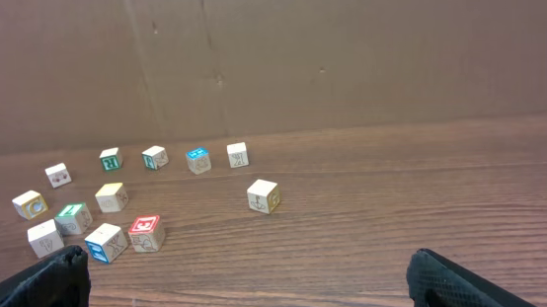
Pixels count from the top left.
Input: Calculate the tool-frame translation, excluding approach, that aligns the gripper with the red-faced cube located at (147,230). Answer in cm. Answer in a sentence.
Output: Aligning the claw with the red-faced cube located at (147,230) in the end effector's frame takes 12.6 centimetres left and 16.8 centimetres down.
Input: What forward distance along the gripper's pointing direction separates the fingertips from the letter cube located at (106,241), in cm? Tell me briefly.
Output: Close to 21.1 centimetres.
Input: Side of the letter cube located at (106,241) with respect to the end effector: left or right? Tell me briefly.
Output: Going by the photo, left.
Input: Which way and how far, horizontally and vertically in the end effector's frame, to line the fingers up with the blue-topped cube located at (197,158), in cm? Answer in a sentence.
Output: The gripper should go 9.6 centimetres left and 16.1 centimetres down.
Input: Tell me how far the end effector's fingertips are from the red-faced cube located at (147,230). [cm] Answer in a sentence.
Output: I'd put it at 30.4 centimetres.
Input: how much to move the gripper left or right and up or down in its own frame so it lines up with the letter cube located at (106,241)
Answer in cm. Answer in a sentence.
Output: The alignment correction needed for the letter cube located at (106,241) in gripper coordinates is 17.1 centimetres left and 17.6 centimetres down.
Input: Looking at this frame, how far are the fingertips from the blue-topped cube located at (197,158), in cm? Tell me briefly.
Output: 43.4 centimetres.
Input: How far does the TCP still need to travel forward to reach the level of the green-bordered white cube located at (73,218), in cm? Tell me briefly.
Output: About 26.6 centimetres.
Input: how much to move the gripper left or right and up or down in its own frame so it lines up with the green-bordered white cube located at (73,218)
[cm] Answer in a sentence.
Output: Shift 24.1 centimetres left and 18.7 centimetres down.
